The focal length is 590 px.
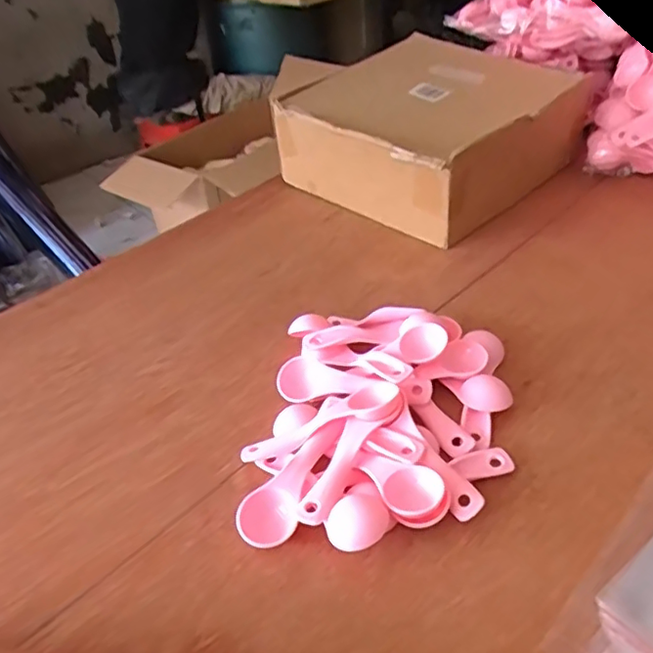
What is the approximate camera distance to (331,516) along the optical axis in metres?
0.337

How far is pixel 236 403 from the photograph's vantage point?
1.467 feet

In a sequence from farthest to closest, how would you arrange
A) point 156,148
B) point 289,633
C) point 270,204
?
point 156,148 → point 270,204 → point 289,633

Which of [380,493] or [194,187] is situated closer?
[380,493]

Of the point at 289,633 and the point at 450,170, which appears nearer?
the point at 289,633

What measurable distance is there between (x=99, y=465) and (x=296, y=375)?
15.5cm

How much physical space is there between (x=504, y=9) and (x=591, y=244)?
380 mm

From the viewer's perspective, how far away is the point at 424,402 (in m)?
0.410

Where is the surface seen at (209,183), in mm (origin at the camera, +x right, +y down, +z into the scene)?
(-395, -484, 1986)

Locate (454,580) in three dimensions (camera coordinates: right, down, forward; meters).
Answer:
(0.071, 0.140, 0.325)

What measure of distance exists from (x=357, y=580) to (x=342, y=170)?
46.4 centimetres

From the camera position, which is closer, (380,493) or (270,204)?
(380,493)

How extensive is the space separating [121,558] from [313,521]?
122 millimetres

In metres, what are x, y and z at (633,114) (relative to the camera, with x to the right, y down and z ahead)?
(0.336, -0.231, 0.642)

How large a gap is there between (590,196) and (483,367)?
330 mm

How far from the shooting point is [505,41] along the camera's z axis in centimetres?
78.5

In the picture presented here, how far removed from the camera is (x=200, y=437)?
0.430m

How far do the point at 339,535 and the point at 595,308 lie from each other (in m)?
0.306

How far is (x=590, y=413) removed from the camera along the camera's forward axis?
1.338 feet

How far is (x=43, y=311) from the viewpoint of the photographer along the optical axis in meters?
0.569

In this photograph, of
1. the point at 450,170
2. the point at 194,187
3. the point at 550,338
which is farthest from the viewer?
the point at 194,187

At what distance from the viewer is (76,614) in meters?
0.335

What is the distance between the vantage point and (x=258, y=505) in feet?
1.165
